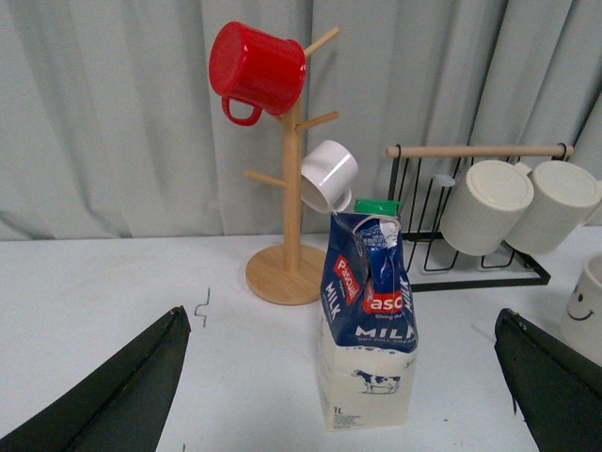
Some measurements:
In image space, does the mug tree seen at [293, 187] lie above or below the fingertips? In the picture, the mug tree seen at [293, 187] is above the fingertips.
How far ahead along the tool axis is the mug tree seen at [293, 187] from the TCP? The axial distance from the jaws to the mug tree seen at [293, 187] is 33.1 centimeters.
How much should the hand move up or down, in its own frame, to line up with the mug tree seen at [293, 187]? The up/down offset of the mug tree seen at [293, 187] from the tool axis, in the tool frame, is 10.7 centimeters down.
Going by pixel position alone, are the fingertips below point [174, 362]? No.
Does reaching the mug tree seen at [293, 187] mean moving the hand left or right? To center on the mug tree seen at [293, 187], the arm must translate left.
